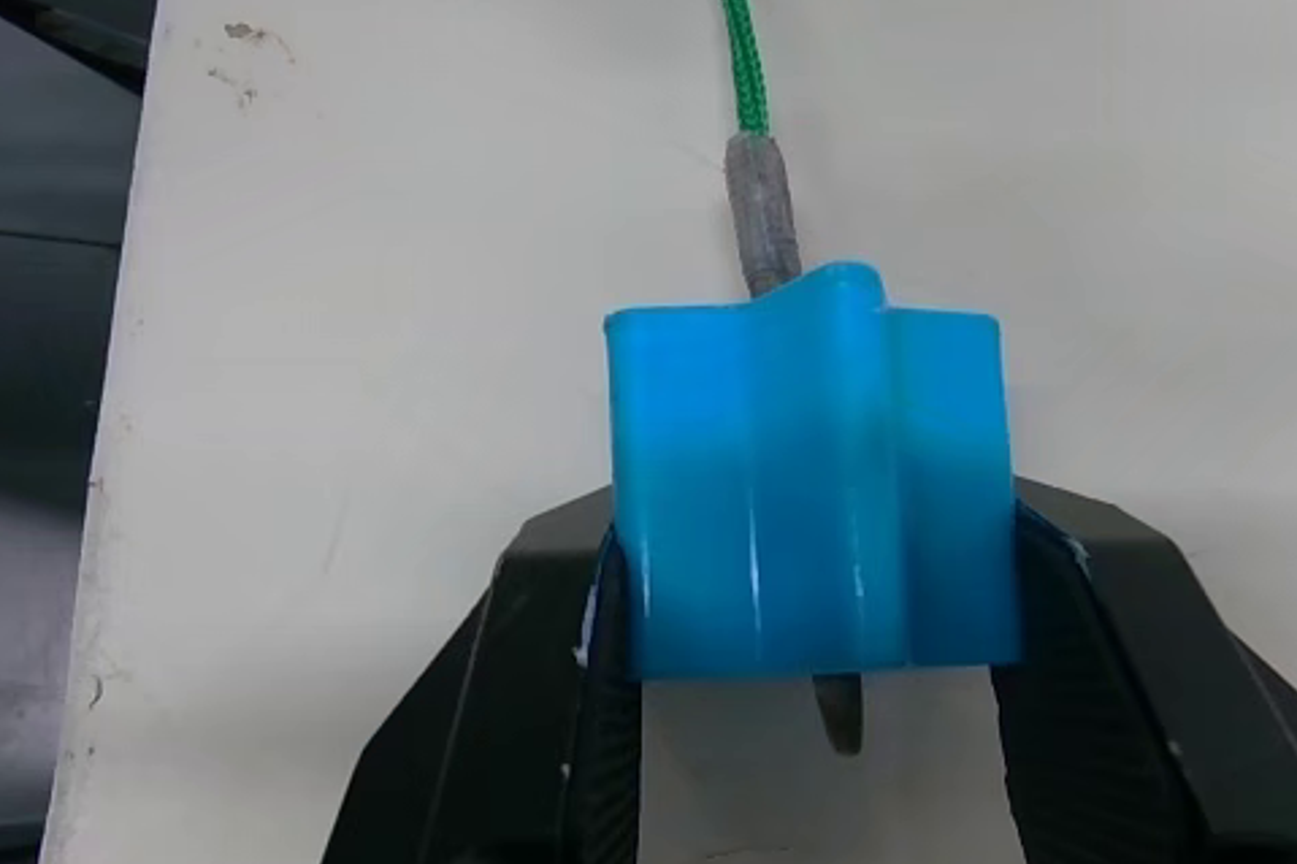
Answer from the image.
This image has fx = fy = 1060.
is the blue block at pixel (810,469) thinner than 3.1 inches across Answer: yes
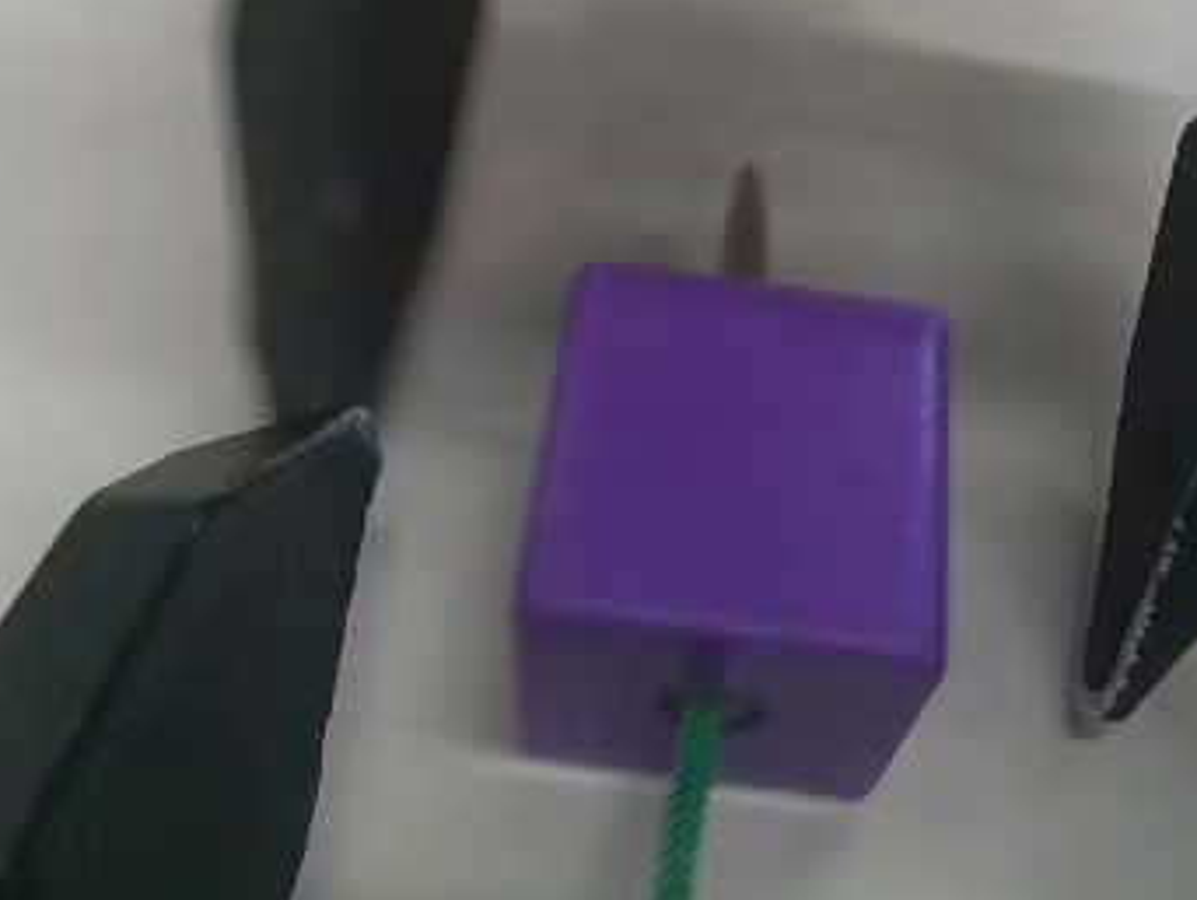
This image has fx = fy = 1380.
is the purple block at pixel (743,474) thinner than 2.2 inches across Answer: yes
